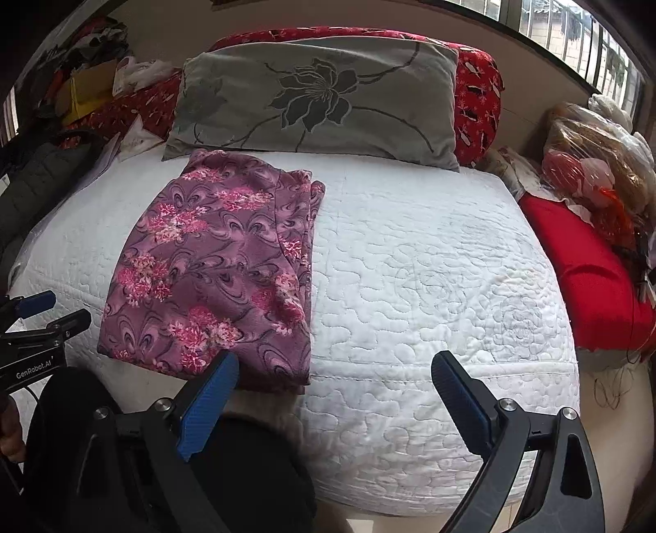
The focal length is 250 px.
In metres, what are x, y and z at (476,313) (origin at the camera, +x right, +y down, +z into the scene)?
(0.157, 0.038, 0.240)

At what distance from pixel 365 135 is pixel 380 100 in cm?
7.9

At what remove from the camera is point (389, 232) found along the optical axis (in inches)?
12.21

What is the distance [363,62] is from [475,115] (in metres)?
0.309

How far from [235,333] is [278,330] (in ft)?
0.114

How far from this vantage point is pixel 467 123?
46.3cm

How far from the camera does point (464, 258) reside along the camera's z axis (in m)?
0.288

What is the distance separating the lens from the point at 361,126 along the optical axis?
411mm

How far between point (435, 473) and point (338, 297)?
196mm

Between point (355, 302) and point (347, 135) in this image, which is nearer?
point (355, 302)

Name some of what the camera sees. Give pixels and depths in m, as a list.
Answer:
- grey pillow (320, 94): 0.387 m

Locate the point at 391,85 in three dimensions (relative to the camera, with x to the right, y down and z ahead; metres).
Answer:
(0.111, -0.361, 0.358)

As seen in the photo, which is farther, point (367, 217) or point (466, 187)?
point (466, 187)

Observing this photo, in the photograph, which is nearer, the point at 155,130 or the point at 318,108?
the point at 318,108

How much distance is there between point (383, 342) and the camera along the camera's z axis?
0.220 metres

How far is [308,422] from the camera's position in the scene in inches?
7.51

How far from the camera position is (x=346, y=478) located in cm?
18.0

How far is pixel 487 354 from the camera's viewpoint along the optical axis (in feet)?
0.697
